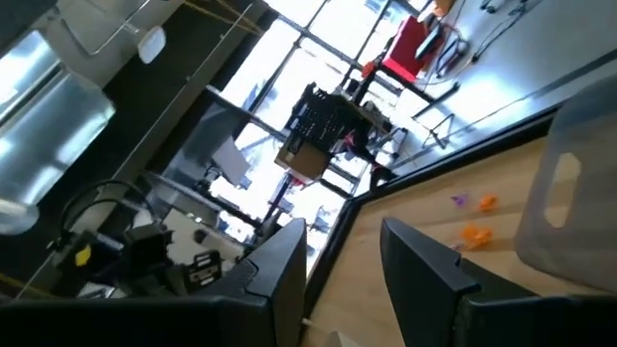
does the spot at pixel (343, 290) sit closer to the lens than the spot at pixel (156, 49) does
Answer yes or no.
Yes.
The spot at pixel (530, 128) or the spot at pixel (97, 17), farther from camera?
spot at pixel (97, 17)
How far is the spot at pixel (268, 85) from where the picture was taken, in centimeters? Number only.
426
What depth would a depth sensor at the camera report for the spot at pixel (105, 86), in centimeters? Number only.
341
